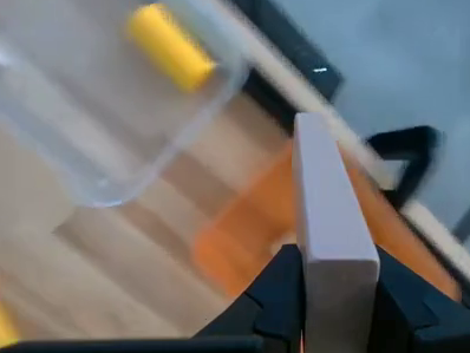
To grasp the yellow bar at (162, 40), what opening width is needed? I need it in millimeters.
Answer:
32 mm
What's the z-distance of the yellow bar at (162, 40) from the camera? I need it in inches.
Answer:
10.9 in
